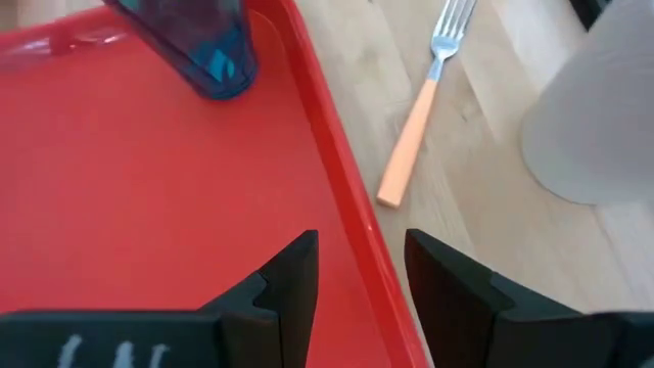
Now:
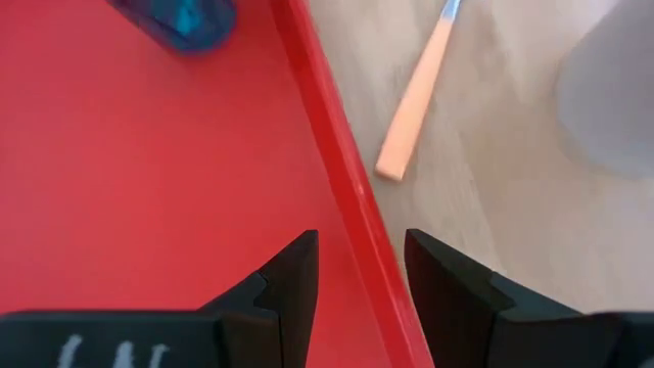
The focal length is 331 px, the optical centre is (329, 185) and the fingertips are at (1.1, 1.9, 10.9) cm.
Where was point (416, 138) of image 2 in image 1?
[410, 172]
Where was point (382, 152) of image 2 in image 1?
[382, 184]
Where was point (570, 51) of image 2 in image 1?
[531, 106]
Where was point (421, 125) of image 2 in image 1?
[414, 162]
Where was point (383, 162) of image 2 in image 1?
[383, 192]
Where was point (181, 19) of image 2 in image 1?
[215, 69]
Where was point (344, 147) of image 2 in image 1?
[350, 177]
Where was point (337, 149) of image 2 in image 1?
[344, 178]
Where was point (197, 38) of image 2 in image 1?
[231, 85]
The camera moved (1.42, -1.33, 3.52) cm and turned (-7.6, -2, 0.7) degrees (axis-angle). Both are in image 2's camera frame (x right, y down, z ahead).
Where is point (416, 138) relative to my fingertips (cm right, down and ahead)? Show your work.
In image 1: (410, 172)
Lens distortion: small
Corrected for the turn = (410, 172) rotated by (7.6, 2, -0.7) degrees = (423, 126)
Parallax in y = 126 - 138 = -12 px
Pixels from centre = 126 - 185 = -59 px
Depth = (focal length * move down - pixels from centre * move ahead) / parallax = (331 * (-1.33) - (-59) * 3.52) / (-12) = (-440.23 - (-207.68)) / (-12) = -232.55 / (-12) = 19.4 cm
Right of the camera = (x - centre x) * depth / focal length = (416 - 329) * 19.4 / 331 = 5.1 cm
Down from the camera = (y - centre y) * depth / focal length = (138 - 185) * 19.4 / 331 = -2.8 cm
From the fingertips = (right, down, depth) - fingertips = (5.1, -2.8, 19.4) - (1.1, 1.9, 10.9) = (4.0, -4.7, 8.5) cm
Between the fingers? no
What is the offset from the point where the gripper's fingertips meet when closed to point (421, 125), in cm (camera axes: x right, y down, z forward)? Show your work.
In image 1: (414, 162)
Lens distortion: small
Corrected for the turn = (414, 162) rotated by (7.6, 2, -0.7) degrees = (428, 116)
Parallax in y = 116 - 125 = -9 px, too small to triangulate
Depth by eye ≈ 20.3 cm
Right of the camera = (x - centre x) * depth / focal length = (421 - 329) * 20.3 / 331 = 5.6 cm
Down from the camera = (y - centre y) * depth / focal length = (125 - 185) * 20.3 / 331 = -3.7 cm
From the fingertips = (right, down, depth) - fingertips = (5.6, -3.7, 20.3) - (1.1, 1.9, 10.9) = (4.5, -5.6, 9.4) cm
Between the fingers? no
